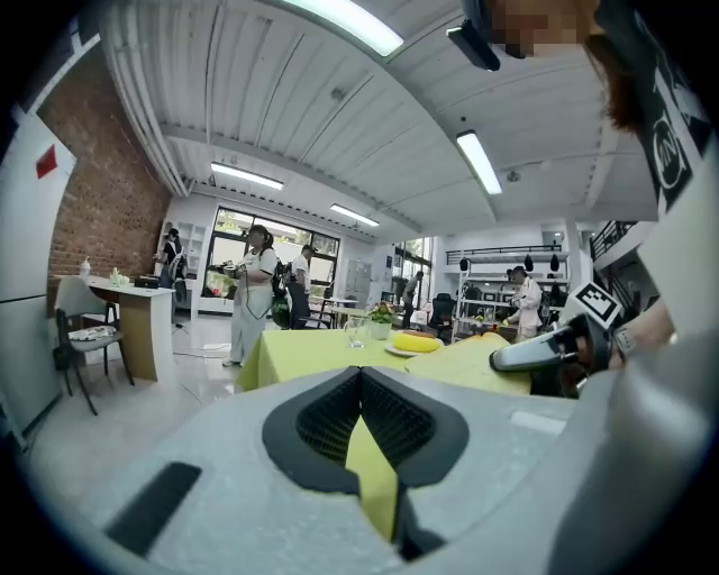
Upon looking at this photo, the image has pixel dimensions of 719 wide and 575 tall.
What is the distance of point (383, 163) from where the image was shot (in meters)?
2.256

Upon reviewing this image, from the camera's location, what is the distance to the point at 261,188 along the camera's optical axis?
3.134 metres

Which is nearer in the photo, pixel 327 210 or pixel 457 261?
pixel 327 210

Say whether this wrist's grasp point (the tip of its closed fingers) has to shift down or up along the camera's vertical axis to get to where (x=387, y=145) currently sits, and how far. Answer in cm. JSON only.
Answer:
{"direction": "up", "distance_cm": 190.8}

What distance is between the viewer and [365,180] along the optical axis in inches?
108.08

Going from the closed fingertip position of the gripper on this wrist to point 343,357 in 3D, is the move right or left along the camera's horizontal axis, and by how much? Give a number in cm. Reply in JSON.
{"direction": "left", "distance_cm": 5.2}

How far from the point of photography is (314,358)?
15.55 inches

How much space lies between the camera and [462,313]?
10.881ft

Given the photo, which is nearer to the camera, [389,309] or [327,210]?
[389,309]

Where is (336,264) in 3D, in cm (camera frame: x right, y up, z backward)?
(-72.1, 57.5, -513.3)

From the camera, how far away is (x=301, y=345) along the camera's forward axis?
1.550 feet

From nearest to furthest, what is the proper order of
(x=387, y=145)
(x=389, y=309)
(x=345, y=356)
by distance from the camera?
1. (x=345, y=356)
2. (x=389, y=309)
3. (x=387, y=145)

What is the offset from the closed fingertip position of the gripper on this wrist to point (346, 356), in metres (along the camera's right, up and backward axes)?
(-0.044, -0.146, -0.327)

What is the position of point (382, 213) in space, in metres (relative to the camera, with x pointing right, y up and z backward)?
(0.497, 1.536, -3.579)

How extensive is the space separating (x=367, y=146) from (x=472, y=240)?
185.98 inches

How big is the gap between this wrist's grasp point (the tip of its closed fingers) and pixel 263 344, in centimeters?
47.5

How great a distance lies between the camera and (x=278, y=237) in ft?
13.584

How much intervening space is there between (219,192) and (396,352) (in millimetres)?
4745

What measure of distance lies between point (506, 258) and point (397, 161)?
102.95 inches

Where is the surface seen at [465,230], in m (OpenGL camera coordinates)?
(2.508, 1.248, -3.561)

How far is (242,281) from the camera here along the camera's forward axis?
1452 mm

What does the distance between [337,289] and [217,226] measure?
362.4 centimetres

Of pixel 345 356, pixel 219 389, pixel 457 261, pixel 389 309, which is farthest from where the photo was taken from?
pixel 457 261

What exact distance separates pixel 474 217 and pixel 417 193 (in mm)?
1564

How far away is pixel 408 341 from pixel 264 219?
4.633 meters

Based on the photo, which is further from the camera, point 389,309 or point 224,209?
point 224,209

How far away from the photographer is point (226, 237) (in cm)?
341.7
